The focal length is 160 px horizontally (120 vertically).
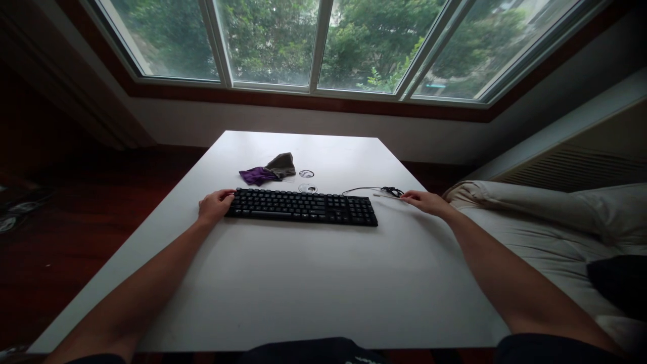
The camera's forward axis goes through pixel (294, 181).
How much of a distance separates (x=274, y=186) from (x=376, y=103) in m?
1.353

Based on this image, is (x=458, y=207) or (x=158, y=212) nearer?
(x=158, y=212)

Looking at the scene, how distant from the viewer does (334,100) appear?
4.267ft

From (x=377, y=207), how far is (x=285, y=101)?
1321mm

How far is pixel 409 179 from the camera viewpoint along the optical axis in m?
0.668

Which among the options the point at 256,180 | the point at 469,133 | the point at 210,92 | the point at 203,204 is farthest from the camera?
the point at 469,133

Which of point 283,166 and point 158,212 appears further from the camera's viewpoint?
point 283,166

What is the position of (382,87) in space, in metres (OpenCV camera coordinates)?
(2.927, -4.155, 5.263)

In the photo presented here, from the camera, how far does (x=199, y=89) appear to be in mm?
1285

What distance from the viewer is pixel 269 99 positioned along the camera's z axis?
128.9cm

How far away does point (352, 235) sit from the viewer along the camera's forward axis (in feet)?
1.388

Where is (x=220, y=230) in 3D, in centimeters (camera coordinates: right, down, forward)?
(-20.2, 17.7, 42.4)

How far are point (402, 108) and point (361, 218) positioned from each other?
1.519m

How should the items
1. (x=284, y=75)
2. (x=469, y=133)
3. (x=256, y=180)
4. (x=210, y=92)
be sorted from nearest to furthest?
(x=256, y=180)
(x=210, y=92)
(x=469, y=133)
(x=284, y=75)

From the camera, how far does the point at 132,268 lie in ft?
1.159

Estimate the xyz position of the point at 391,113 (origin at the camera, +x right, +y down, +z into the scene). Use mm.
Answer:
(867, -812, 1417)

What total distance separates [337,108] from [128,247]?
167.9 cm

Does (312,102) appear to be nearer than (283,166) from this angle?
No

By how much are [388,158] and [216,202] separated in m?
0.787

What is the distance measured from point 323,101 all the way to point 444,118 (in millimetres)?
1182

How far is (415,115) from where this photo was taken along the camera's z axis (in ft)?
4.797

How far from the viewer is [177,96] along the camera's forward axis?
1.341 meters

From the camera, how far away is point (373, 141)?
0.899m
